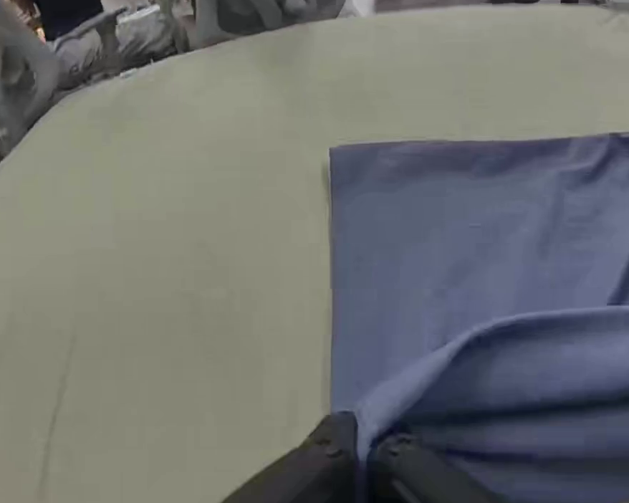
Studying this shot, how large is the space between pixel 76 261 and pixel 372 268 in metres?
0.324

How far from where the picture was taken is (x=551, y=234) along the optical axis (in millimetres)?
280

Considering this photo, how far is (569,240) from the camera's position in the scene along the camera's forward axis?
0.272 m

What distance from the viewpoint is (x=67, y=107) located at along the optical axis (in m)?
0.881

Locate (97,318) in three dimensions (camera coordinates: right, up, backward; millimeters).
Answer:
(-197, -60, -336)

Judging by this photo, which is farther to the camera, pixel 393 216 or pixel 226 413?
pixel 393 216

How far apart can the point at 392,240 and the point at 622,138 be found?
10.92 inches

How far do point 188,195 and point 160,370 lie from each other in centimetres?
21.8

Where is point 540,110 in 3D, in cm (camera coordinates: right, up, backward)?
(27.2, 17.3, -42.6)

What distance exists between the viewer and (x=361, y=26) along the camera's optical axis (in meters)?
0.782

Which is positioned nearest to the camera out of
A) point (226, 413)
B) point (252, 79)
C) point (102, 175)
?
point (226, 413)

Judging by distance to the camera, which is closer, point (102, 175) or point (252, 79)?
point (102, 175)

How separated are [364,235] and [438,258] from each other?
0.214ft

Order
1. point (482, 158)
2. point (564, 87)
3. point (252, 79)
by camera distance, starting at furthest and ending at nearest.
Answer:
point (252, 79) → point (564, 87) → point (482, 158)

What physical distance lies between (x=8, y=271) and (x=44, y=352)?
0.632 feet

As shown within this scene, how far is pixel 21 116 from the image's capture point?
1008 mm

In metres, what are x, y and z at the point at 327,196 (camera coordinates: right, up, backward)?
(0.012, 0.052, -0.384)

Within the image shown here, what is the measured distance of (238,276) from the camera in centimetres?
33.4

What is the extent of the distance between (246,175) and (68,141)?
1.627ft

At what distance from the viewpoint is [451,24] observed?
71.8 centimetres

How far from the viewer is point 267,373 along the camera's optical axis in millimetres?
264

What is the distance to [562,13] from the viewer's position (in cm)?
72.0

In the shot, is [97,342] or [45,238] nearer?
[97,342]
